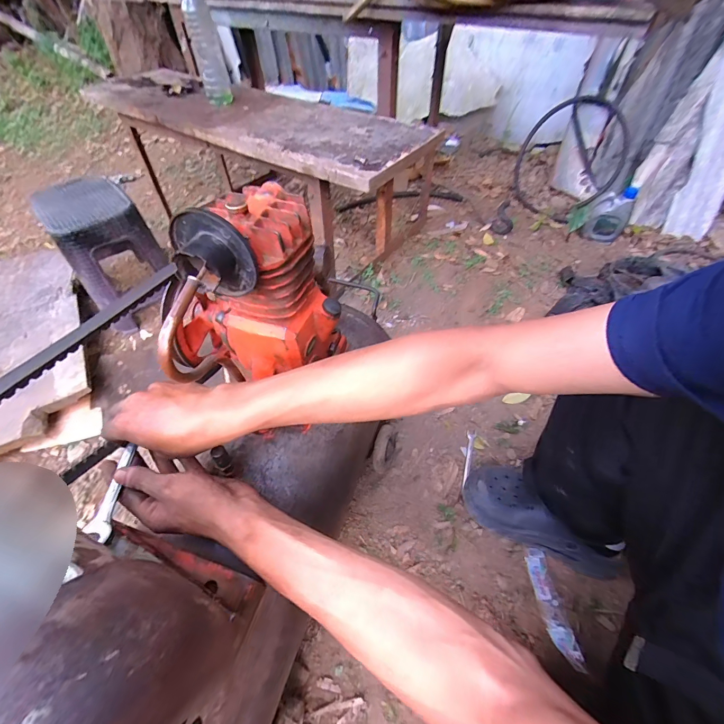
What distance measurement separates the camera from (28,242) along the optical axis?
127.8 cm

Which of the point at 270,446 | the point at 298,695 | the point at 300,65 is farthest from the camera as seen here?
the point at 300,65

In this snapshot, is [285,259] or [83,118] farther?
[83,118]

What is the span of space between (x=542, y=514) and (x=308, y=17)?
44.68 inches

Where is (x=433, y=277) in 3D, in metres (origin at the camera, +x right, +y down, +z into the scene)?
(0.228, -0.272, 1.123)

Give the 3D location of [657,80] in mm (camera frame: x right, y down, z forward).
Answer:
(960, -916, 1138)

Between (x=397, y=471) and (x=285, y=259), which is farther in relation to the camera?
(x=397, y=471)

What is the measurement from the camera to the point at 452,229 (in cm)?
132.5

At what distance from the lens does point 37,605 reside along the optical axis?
163 mm

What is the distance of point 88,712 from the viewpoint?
126 mm

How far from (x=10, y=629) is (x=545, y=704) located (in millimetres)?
299

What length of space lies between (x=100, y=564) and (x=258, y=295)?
9.39 inches

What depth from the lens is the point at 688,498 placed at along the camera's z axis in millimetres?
315

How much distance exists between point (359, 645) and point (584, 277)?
1163 millimetres

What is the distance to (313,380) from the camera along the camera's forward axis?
31.1 cm

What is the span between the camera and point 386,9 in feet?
2.22

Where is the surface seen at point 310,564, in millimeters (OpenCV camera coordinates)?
(-43, 170, 294)

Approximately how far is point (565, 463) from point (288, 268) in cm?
43.0

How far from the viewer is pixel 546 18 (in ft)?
1.78

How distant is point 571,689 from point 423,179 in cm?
165.7

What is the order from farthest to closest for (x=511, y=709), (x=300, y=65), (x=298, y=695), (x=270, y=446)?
(x=300, y=65) > (x=298, y=695) > (x=270, y=446) > (x=511, y=709)

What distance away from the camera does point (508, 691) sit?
9.36 inches

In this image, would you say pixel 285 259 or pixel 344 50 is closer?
pixel 285 259
